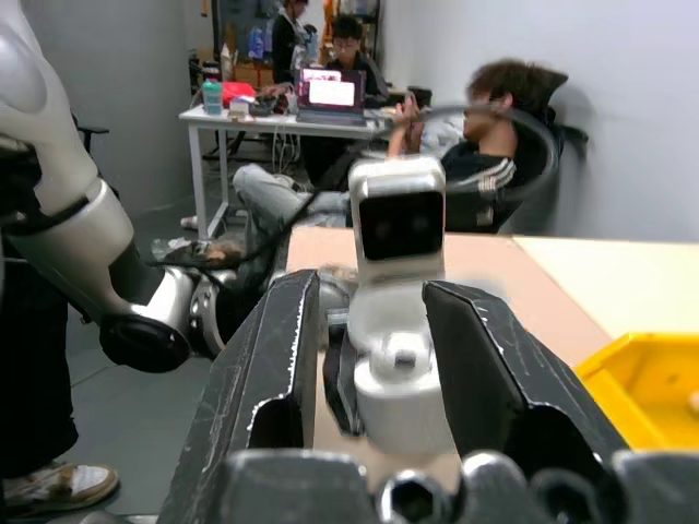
Input: How far away does the spot at pixel column 247, row 348 sit from the point where this was shot? Report lengths in meters. Digits only.
Output: 0.066
Input: Tell me the distance from the camera to the spot at pixel column 117, row 354. Report lengths in meters. Digits only.
Output: 0.324
Input: The spot at pixel column 304, row 306 and the spot at pixel column 667, row 358: how much farther off is the second one? Report lengths in meters. Digits only.
Output: 0.289
